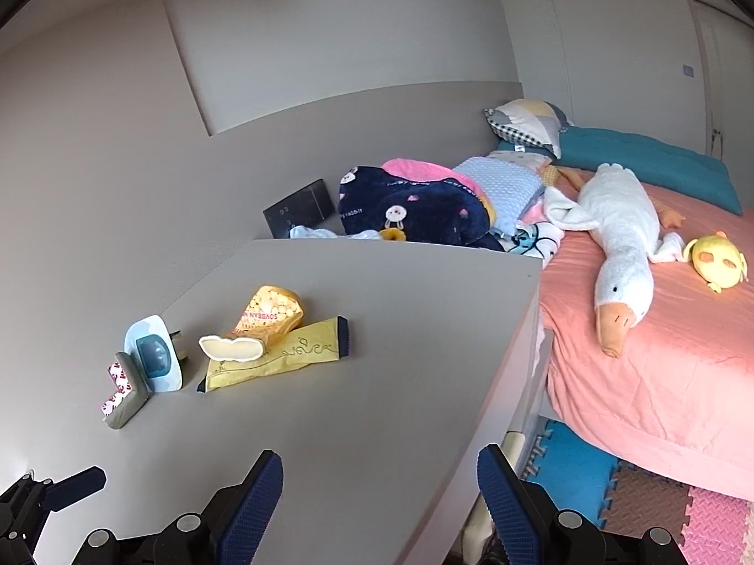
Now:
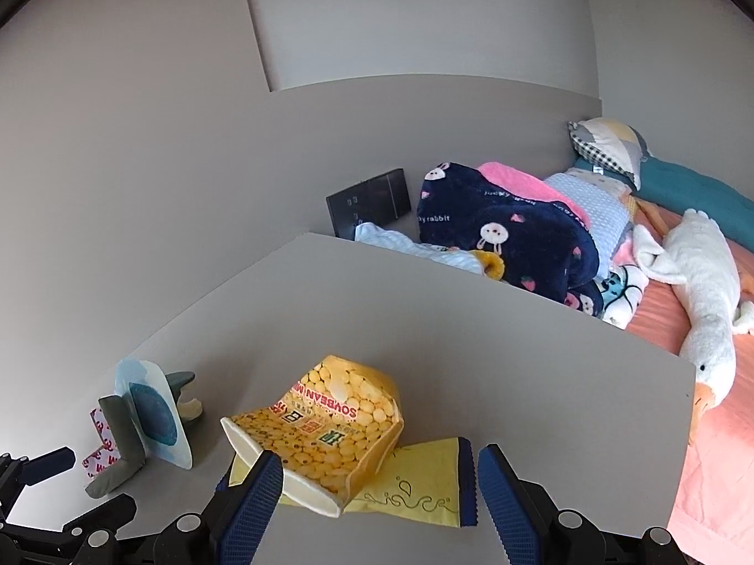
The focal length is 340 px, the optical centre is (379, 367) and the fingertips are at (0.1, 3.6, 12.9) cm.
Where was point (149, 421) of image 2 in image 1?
[151, 363]
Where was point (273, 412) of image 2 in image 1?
[232, 334]
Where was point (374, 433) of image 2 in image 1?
[286, 320]
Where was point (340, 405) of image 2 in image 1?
[268, 315]
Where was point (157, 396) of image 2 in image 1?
[158, 339]
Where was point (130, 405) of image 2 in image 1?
[137, 357]
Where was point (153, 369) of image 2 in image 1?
[155, 321]
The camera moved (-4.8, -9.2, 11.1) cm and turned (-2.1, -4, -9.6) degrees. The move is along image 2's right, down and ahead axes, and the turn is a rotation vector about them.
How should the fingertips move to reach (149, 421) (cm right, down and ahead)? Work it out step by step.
In image 1: (151, 363)
Lens distortion: too large to triangulate
Depth ~ 20.1 cm
Right of the camera ~ -16.6 cm
Down from the camera ~ 3.9 cm
Offset = (right, down, depth) - fingertips = (-16.6, 3.9, 20.1) - (0.1, 3.6, 12.9) = (-16.7, 0.3, 7.2) cm
Between the fingers? no
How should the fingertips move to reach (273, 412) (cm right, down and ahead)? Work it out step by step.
In image 1: (232, 334)
Lens distortion: too large to triangulate
Depth ~ 19.7 cm
Right of the camera ~ -6.4 cm
Down from the camera ~ 2.7 cm
Offset = (right, down, depth) - fingertips = (-6.4, 2.7, 19.7) - (0.1, 3.6, 12.9) = (-6.5, -0.9, 6.8) cm
Between the fingers? no
